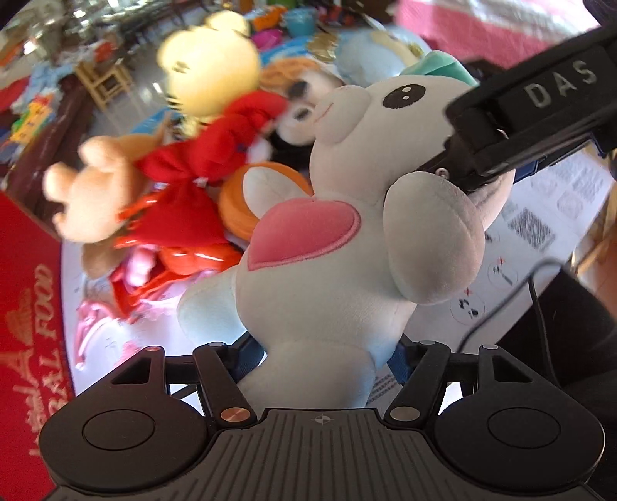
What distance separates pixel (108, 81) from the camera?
1700 mm
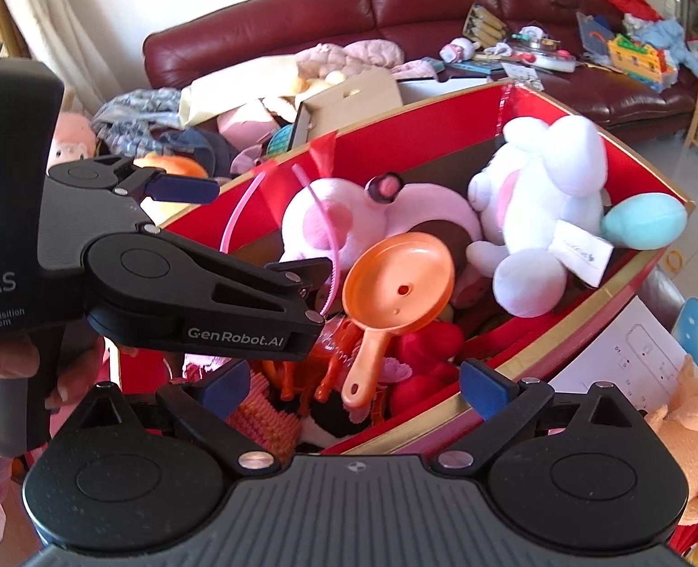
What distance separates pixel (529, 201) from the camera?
220 mm
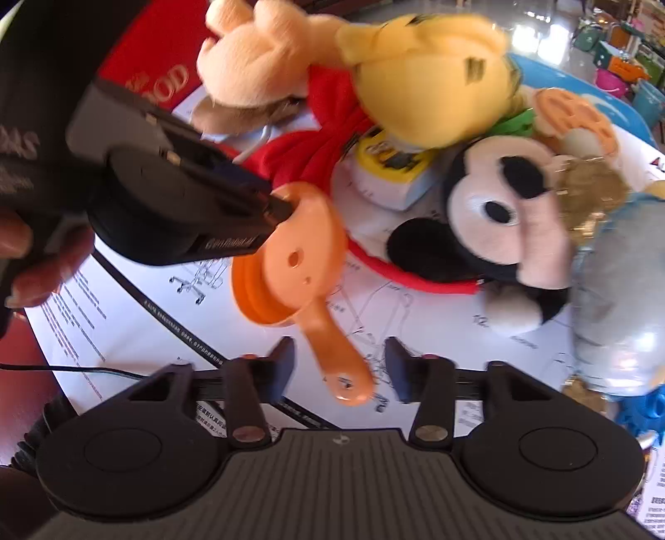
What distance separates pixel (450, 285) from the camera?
190 mm
